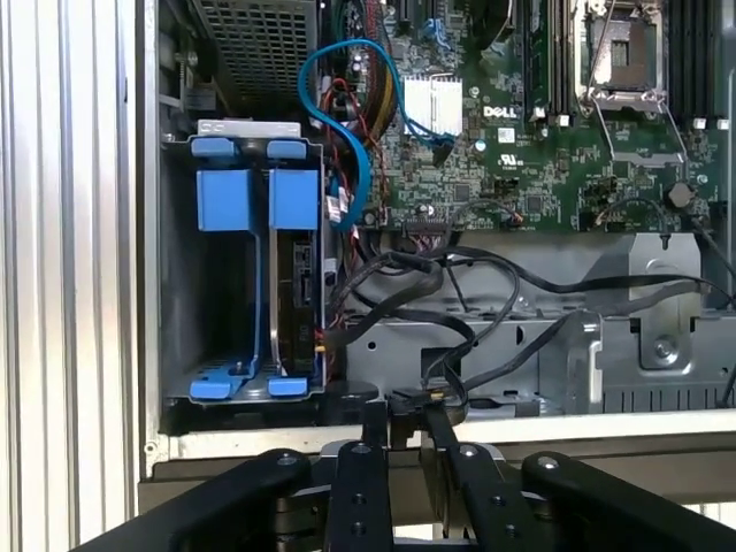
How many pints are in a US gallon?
There are 8 pints in a US gallon.
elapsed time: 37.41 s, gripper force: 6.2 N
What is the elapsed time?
37.41 s
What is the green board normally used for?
Connecting a computer's components
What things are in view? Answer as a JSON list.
["circuit board", "blue cable", "black cables", "blue drive caddies", "metal case", "white heatsink", "memory slots", "processor socket", "black gripper"]
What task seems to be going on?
Working inside an open computer
how far is it the spot at pixel (429, 206) to the spot seen at (303, 276)
Reply in plain English.
About 16.8 cm apart.
